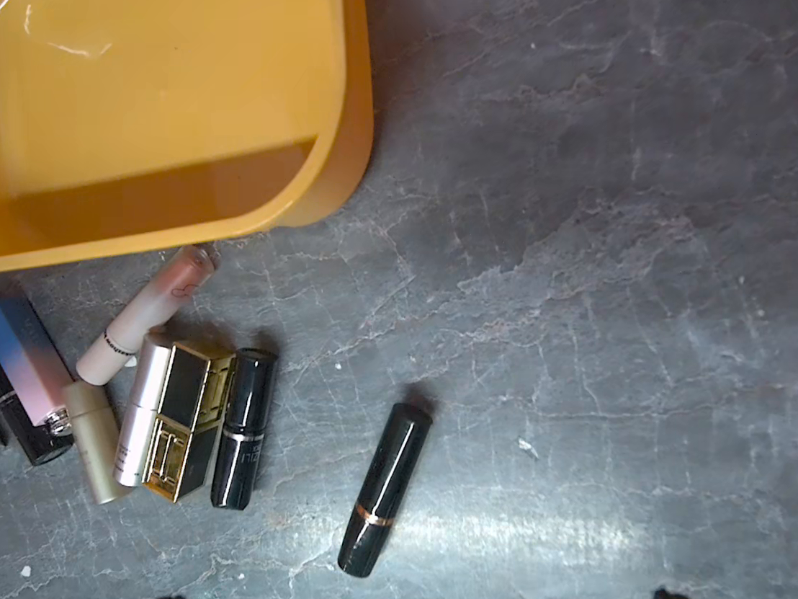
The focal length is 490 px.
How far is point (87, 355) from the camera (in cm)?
26.1
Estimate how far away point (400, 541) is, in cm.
24.4
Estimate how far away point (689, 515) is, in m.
0.21
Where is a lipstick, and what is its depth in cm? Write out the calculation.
Position in the image: (405, 430)
Edge pixels: (350, 575), (415, 407)
Size in the image = √((415 − 350)² + (575 − 407)²) = 180 px
Physical size ≈ 8.2 cm
Depth = focal length × physical size ÷ size in the image = 490 × 8.2 ÷ 180 = 22.3 cm
